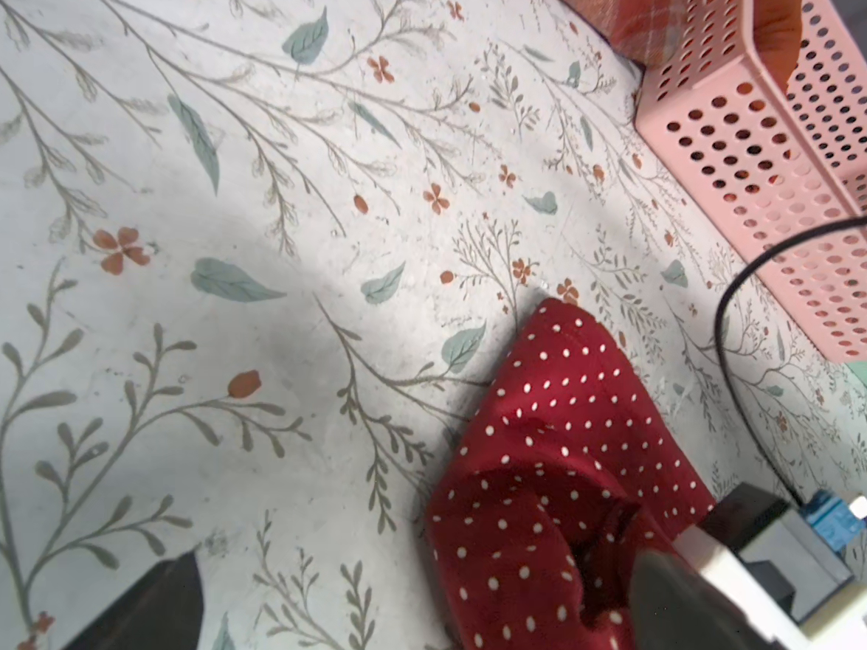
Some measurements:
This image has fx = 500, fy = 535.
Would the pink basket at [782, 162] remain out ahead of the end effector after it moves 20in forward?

no

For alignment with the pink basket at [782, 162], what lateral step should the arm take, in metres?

0.247m to the right

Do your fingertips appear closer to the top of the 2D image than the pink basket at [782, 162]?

no

